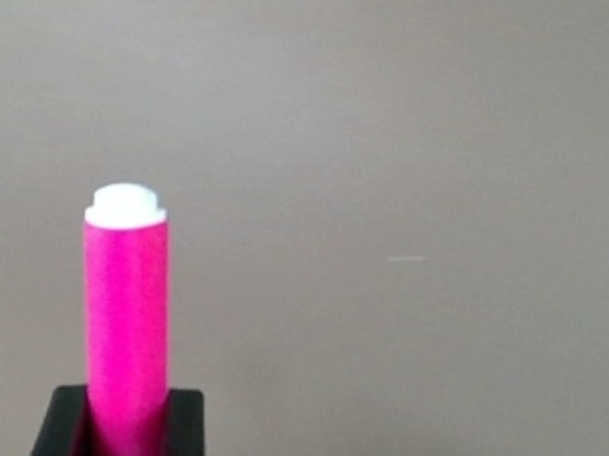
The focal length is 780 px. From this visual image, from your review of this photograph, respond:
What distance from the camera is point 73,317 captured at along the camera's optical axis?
417mm

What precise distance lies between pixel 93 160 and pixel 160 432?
0.968 feet

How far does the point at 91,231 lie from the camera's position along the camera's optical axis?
135 millimetres

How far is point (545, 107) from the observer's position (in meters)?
0.410

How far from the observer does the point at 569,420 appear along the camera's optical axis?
0.409 meters

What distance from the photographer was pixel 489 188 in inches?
16.17

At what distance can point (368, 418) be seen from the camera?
1.350ft

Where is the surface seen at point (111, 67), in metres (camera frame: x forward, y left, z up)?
(0.418, 0.107, 0.089)

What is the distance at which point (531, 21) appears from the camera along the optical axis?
16.17 inches

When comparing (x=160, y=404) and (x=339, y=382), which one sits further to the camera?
(x=339, y=382)

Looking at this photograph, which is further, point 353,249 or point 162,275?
point 353,249

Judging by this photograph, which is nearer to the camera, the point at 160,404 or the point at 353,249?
the point at 160,404

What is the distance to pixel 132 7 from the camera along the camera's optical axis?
0.418 metres

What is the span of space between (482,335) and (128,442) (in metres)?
0.293

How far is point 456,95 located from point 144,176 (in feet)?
0.555

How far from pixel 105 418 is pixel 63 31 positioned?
32.8 cm

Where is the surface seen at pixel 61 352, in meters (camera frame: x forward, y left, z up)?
(0.417, 0.132, -0.068)

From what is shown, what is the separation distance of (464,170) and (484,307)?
0.069 metres

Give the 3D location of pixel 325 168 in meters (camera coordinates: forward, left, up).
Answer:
(0.414, -0.010, 0.032)

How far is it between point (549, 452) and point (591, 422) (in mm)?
25

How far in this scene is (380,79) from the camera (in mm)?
413
